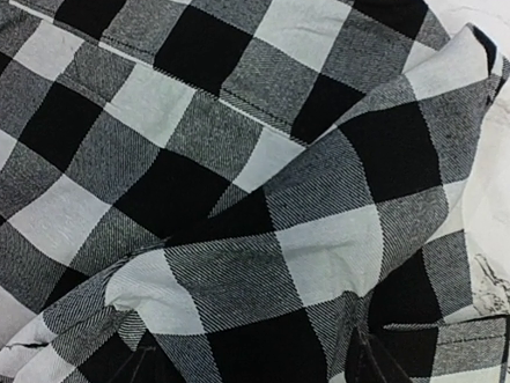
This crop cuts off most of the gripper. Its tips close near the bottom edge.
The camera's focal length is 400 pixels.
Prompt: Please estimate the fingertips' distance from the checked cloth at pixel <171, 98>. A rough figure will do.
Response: 14 centimeters.

